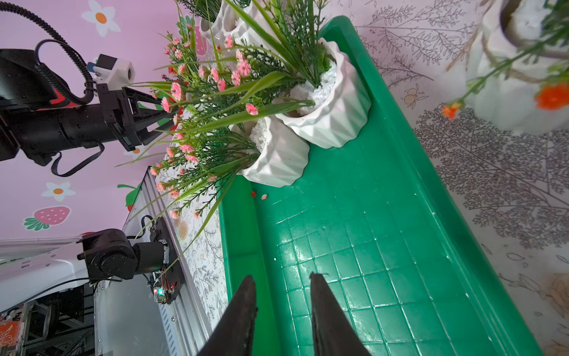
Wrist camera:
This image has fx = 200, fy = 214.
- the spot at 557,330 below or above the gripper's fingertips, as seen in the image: below
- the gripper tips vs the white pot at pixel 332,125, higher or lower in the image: lower
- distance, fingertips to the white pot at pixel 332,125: 15.4 cm
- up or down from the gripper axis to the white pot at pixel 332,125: up
